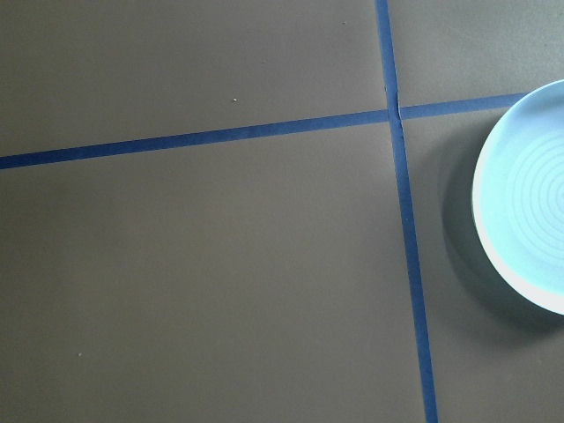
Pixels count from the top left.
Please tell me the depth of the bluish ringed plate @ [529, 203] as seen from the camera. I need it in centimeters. 33.8
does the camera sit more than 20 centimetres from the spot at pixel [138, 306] yes
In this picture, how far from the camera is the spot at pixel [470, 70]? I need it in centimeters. 34.3
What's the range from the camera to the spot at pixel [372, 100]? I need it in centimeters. 34.4
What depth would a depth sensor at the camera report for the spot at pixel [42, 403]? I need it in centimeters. 34.3
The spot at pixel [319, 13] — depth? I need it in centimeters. 34.5
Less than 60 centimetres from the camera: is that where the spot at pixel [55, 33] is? yes
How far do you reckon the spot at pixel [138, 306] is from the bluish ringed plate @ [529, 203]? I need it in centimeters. 33.1
